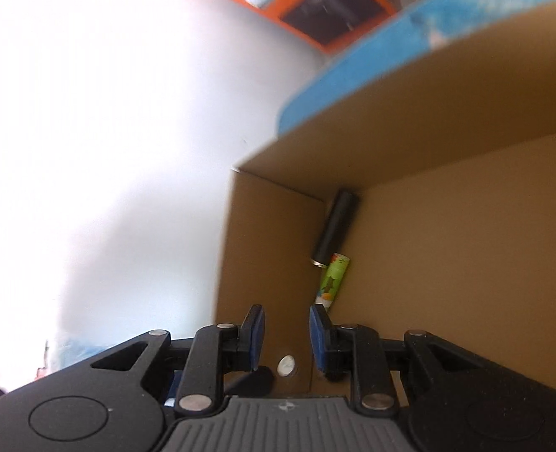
So how far away from us is the black cylinder @ (334, 229) in this picture? 11.4 inches
How far into the scene is the open cardboard box @ (265, 245), counting from the camera? 11.1 inches
Looking at this photo, what's the depth of the green tube @ (334, 279)? 11.2 inches
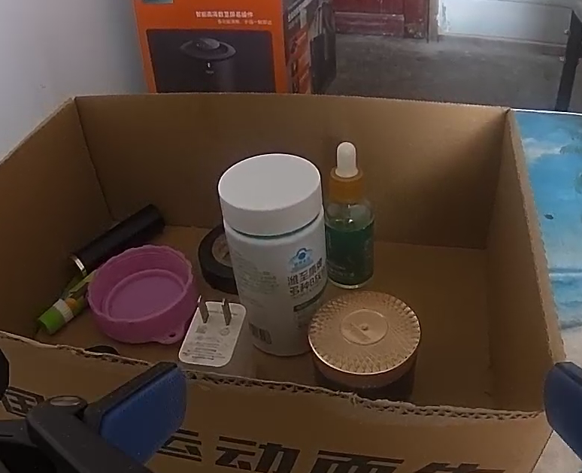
So how far away from us is the jar lid @ (365, 331) in this picture? 10.7 inches
How far into the scene is the spot at (8, 25), counting from the camera? 39.3 inches
Looking at this photo, what's the depth of the dropper bottle @ (350, 233)? 13.0 inches
